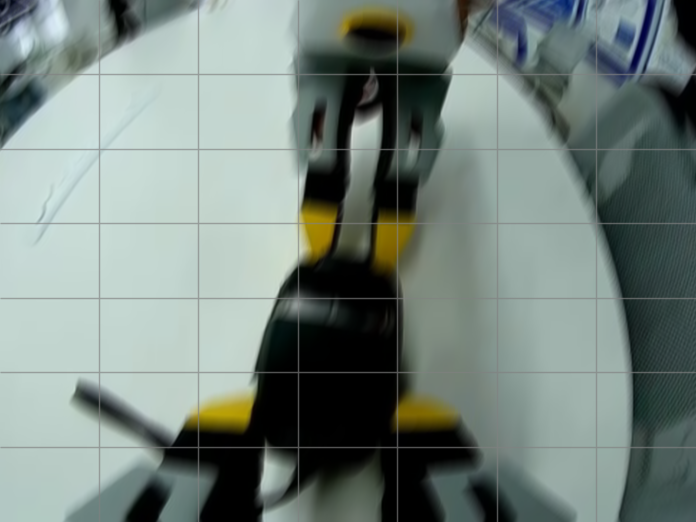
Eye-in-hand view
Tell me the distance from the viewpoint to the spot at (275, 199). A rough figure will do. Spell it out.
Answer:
nine inches
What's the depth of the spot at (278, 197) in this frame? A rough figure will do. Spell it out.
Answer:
nine inches
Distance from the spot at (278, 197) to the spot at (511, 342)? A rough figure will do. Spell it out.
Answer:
eight inches
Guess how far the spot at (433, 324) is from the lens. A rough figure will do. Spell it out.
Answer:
seven inches
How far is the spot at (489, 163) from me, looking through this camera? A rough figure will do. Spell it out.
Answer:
eleven inches
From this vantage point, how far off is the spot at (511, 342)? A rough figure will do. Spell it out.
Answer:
seven inches
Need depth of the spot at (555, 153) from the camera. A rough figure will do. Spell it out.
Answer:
twelve inches
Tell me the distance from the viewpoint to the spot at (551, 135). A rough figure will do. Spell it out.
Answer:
twelve inches
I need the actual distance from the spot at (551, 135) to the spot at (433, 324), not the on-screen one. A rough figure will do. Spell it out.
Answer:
thirteen inches
